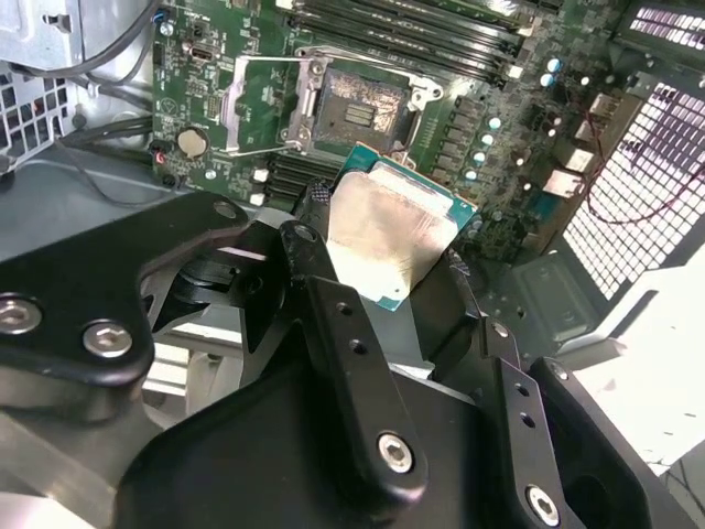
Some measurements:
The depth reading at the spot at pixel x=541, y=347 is 0.269 meters.
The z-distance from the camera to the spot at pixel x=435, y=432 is 0.077 meters.
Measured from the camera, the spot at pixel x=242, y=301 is 0.108 meters away.
